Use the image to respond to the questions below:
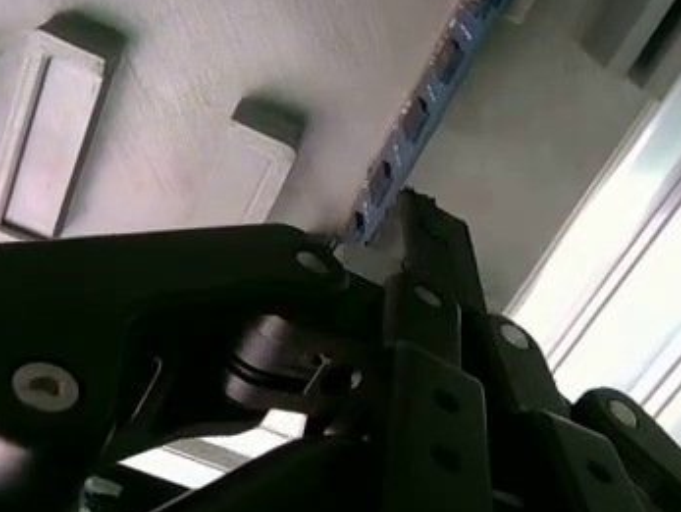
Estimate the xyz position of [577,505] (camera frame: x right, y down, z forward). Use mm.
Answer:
(27, 28, 86)

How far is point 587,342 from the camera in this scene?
0.758 feet

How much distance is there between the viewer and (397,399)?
0.091 m

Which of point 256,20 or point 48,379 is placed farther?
point 256,20

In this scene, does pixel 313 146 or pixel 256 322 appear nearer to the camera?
pixel 256 322

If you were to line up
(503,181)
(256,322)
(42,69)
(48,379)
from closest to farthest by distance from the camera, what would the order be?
(48,379)
(256,322)
(42,69)
(503,181)

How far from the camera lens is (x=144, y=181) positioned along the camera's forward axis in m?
0.206

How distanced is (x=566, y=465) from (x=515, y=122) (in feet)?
0.393

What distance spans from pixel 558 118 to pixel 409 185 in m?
0.041

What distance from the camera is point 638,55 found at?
16.8cm

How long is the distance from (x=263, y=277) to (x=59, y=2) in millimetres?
112

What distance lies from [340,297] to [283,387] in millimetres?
17

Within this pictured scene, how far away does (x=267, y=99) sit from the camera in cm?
19.4

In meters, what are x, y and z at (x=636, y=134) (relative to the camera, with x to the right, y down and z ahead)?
(0.076, -0.031, 0.199)

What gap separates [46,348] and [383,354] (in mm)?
43

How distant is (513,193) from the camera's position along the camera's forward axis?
8.06 inches

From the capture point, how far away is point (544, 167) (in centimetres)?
20.1

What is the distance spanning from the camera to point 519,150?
19.9 cm

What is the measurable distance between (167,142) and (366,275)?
8.8 centimetres

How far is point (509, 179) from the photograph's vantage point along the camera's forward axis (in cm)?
20.3

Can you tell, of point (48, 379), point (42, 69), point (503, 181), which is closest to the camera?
point (48, 379)

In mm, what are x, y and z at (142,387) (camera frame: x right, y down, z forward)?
(-26, 17, 100)

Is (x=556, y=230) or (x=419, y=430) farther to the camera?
(x=556, y=230)
